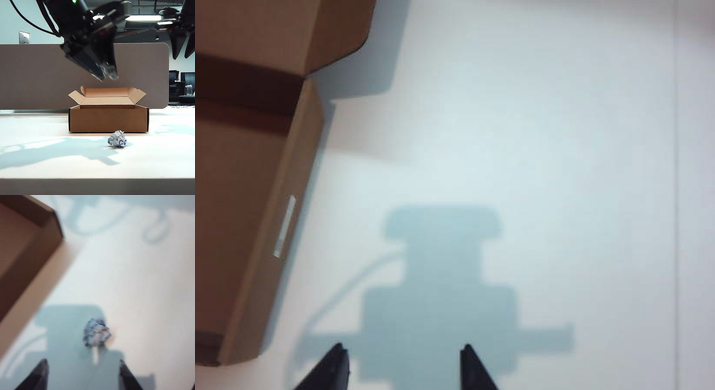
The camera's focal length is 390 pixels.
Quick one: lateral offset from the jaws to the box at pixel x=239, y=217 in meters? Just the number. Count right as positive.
-0.149
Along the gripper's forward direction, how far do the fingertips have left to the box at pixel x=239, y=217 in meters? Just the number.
0.186
